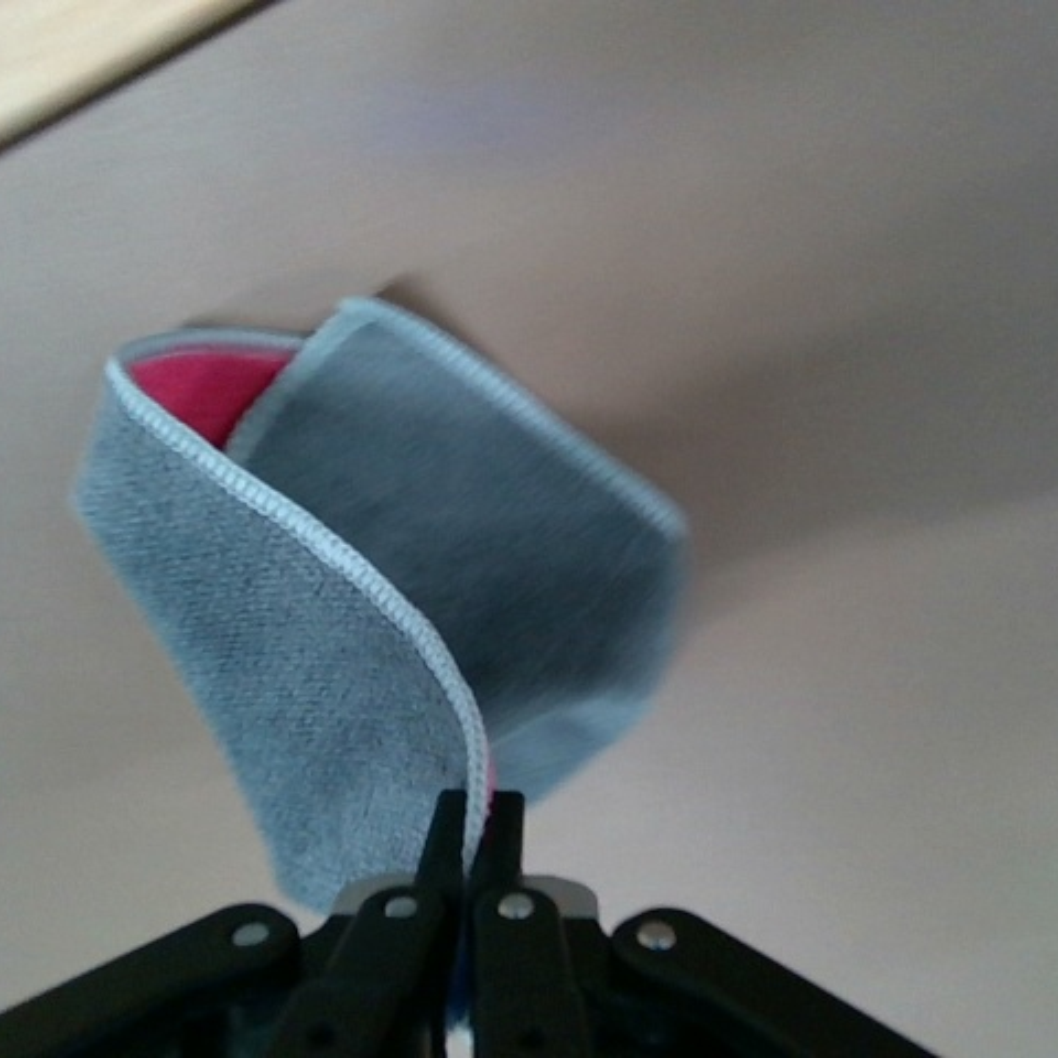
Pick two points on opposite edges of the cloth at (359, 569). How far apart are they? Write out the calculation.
True span: about 10.6 cm
Endpoints: (179, 668), (591, 444)
Apparent span = sqrt((591 - 179)^2 + (668 - 444)^2) = 469 px
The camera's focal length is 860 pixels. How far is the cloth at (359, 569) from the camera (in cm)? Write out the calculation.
Depth = focal length * true span / apparent span = 860 * 10.6 / 469 = 19.4 cm
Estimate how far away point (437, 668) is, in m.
0.145
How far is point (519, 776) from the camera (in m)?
0.224
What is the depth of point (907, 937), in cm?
33.5
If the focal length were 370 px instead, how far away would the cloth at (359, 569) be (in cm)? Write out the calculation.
Depth = focal length * true span / apparent span = 370 * 10.6 / 469 = 8.4 cm
